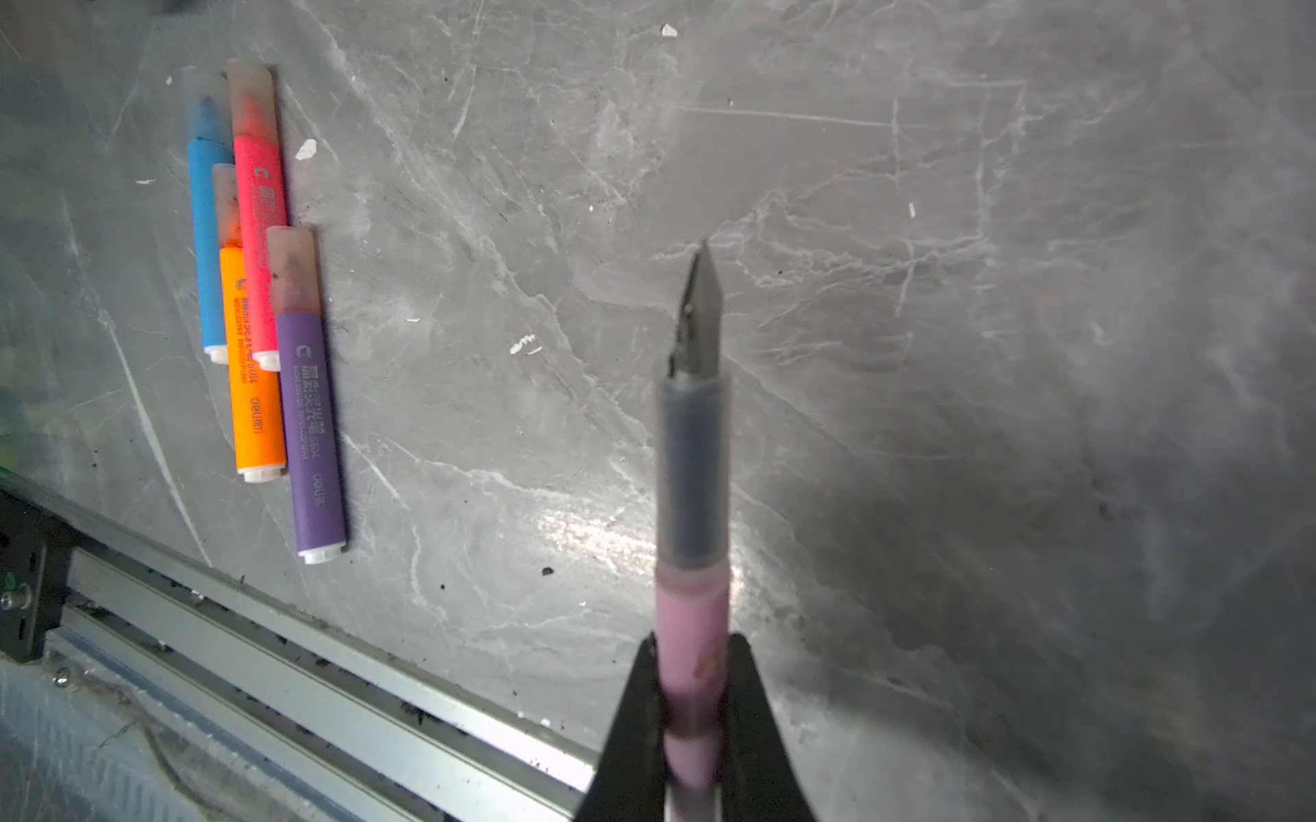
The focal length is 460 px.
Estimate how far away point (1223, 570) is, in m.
0.109
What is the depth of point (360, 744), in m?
0.185
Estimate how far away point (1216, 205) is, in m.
0.112
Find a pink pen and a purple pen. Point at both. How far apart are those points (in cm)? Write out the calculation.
Pink pen: at (696, 703), depth ≈ 7.2 cm
Purple pen: at (295, 278), depth ≈ 19.6 cm
Difference across the image ≈ 19.3 cm
Depth difference = 19.6 − 7.2 = 12.4 cm
Straight-line distance = √(difference across the image² + depth difference²) = √(19.3² + 12.4²) = 22.9 cm
